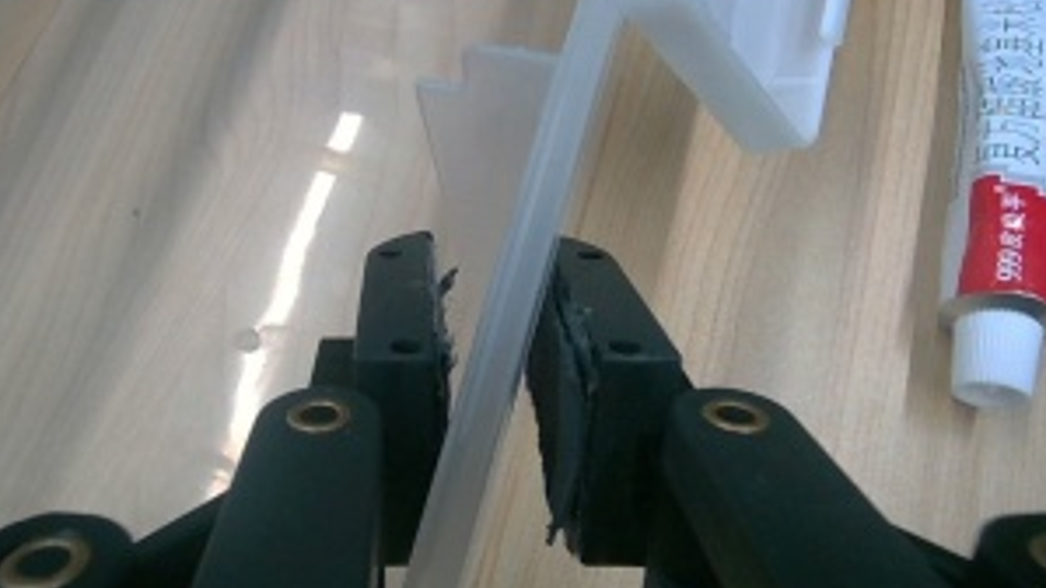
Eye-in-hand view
Question: How long is the lid at [998, 337] physically? Answer in cm.
Answer: 2.0 cm.

Question: How far is the lid at [998, 337] from me, looking through this camera? Answer in cm.
Answer: 14.9 cm.

